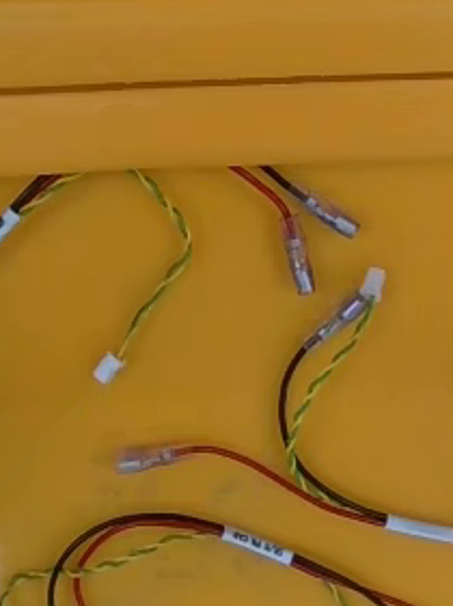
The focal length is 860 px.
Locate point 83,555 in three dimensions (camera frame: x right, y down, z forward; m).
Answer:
(-0.044, 0.078, 0.272)

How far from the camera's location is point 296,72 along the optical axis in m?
0.15

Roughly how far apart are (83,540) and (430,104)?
0.18 metres

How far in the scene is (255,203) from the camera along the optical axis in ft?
0.74

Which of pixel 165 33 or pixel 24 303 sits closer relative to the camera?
pixel 165 33

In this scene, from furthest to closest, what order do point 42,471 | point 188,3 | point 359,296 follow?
1. point 42,471
2. point 359,296
3. point 188,3

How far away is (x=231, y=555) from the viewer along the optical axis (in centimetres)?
27.2

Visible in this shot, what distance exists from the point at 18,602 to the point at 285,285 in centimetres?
13.6

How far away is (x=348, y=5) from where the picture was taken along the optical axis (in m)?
0.15

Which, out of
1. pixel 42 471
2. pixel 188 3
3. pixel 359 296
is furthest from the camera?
pixel 42 471

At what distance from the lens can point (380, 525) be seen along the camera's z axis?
0.26m

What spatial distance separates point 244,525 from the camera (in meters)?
0.27

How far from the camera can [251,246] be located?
0.758 ft

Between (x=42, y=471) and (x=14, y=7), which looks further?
(x=42, y=471)

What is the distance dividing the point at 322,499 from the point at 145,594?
6.6cm

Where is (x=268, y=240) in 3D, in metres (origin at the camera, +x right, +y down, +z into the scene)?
(0.012, -0.017, 0.230)

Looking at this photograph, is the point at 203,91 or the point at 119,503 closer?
the point at 203,91

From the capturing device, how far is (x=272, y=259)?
23.3 centimetres

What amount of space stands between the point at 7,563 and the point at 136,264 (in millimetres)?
109

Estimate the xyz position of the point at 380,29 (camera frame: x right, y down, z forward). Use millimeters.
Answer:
(27, -49, 147)

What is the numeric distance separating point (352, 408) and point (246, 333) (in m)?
0.04

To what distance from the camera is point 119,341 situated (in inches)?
9.55

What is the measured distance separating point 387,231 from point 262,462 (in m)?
0.08
